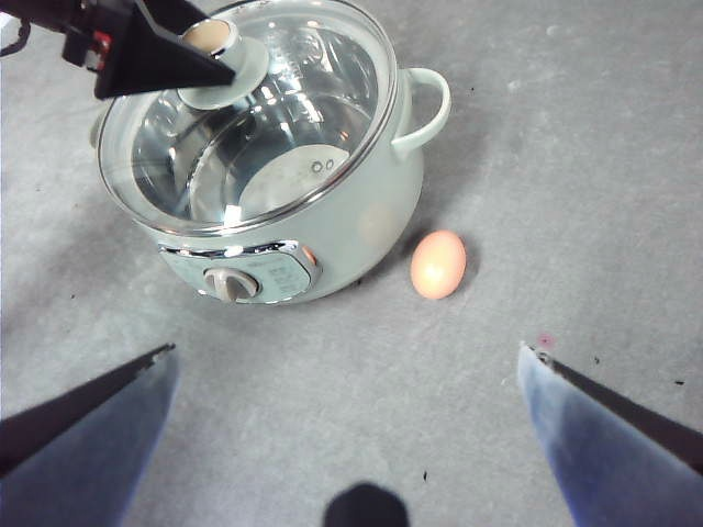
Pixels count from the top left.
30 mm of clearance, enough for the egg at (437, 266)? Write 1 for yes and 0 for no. 0
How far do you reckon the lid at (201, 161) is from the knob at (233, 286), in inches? Estimated: 6.5 in.
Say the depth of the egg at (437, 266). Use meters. About 0.386 m.
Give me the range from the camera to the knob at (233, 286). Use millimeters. It's roughly 357 mm from the lens.
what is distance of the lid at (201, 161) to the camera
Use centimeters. Somewhere near 46.4 cm.
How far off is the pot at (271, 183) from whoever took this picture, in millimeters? Close to 481 mm.
